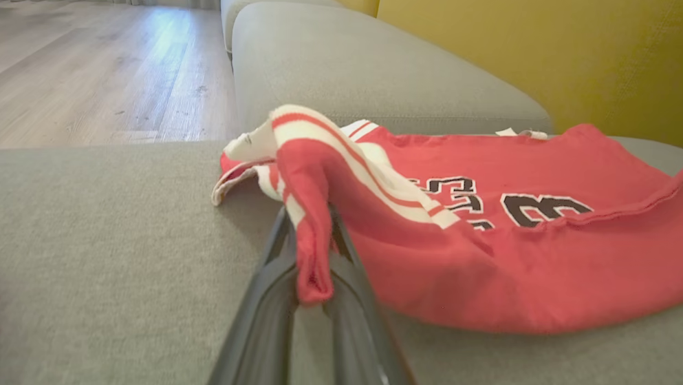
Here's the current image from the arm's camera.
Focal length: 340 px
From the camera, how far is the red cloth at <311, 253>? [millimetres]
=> ~80mm
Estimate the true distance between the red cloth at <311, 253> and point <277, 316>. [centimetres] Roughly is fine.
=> ~2cm
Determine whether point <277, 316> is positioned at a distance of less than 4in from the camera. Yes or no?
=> Yes
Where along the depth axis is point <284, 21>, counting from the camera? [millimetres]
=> ~909mm
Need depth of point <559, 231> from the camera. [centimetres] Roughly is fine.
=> ~24cm
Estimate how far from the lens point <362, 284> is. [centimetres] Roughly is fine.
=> ~8cm
